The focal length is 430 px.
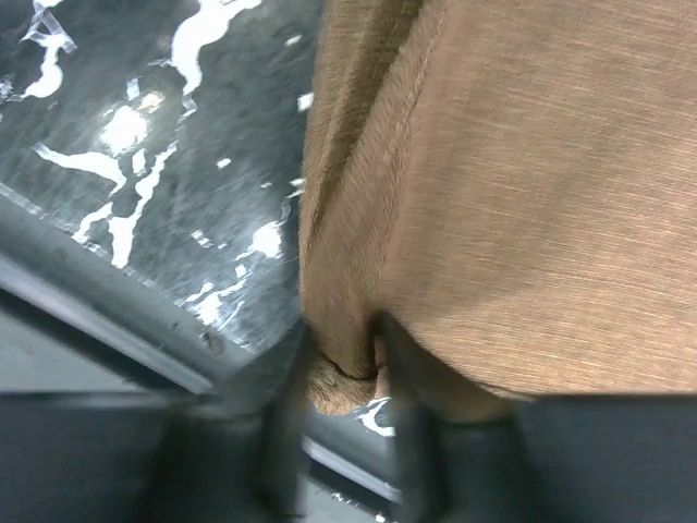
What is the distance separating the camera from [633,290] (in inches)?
5.75

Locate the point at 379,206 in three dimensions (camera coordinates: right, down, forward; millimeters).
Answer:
(8, -18, 127)

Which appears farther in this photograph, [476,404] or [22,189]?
[22,189]

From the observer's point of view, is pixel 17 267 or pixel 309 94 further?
pixel 17 267

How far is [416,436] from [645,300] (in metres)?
0.126

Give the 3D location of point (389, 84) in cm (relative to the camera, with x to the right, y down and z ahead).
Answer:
(1.0, -4.8, 11.3)

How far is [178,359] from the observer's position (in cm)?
16.5

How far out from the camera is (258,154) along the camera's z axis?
0.124m

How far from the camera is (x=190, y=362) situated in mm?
165

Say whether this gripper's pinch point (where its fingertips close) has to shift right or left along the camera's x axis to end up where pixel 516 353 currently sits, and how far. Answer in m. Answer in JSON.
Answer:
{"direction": "right", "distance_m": 0.063}

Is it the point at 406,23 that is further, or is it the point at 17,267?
the point at 17,267

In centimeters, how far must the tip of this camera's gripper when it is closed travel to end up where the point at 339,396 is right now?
2.6

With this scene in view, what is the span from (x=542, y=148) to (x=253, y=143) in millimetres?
84

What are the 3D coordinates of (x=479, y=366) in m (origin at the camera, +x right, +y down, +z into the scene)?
(0.048, 0.038, 0.160)

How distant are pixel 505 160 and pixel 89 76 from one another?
11.8cm

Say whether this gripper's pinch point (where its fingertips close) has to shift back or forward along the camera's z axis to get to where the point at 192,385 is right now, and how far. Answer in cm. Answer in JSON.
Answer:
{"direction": "forward", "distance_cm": 2.2}

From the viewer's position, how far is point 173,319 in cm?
15.5

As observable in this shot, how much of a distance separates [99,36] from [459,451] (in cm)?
12.7

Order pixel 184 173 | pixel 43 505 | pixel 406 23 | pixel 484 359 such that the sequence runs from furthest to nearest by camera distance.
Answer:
pixel 484 359 > pixel 184 173 > pixel 406 23 > pixel 43 505

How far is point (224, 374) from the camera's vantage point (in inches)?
6.62

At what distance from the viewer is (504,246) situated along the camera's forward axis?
0.138 meters

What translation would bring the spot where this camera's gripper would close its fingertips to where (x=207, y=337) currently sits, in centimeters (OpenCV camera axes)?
(-5.3, 0.7, 1.0)

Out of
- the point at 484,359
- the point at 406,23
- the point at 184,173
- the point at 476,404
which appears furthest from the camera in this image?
the point at 484,359

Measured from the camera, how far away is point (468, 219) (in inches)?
5.25

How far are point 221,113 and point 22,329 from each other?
110 mm

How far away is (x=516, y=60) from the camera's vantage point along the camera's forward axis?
0.112 metres

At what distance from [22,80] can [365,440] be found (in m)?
0.174
